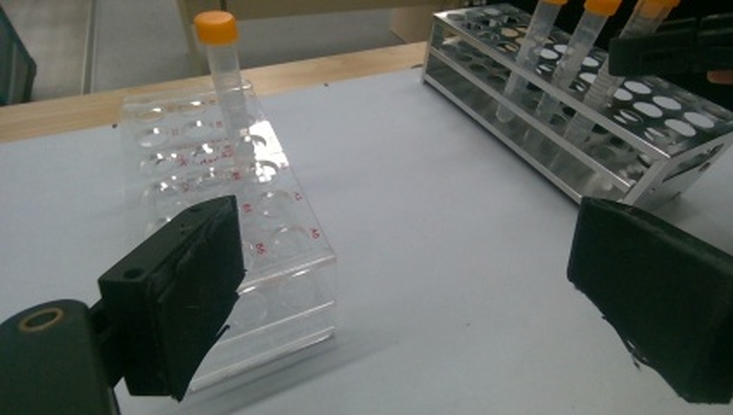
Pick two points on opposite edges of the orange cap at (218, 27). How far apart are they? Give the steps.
True size ≈ 2.0 cm
Edge pixels: (196, 27), (235, 27)
Apparent size = 235 - 196 = 39 px
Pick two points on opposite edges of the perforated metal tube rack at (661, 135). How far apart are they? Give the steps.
True size ≈ 25.3 cm
Edge pixels: (429, 47), (698, 177)
Apparent size = √((698 - 429)² + (177 - 47)²) = 299 px
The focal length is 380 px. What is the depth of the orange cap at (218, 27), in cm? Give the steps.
Depth = focal length × true size / apparent size = 380 × 2.0 / 39 = 19.5 cm
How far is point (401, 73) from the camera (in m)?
0.428
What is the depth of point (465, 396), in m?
0.189
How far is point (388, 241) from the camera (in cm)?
25.6
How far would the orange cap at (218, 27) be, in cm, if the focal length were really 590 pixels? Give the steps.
Depth = focal length × true size / apparent size = 590 × 2.0 / 39 = 30.3 cm
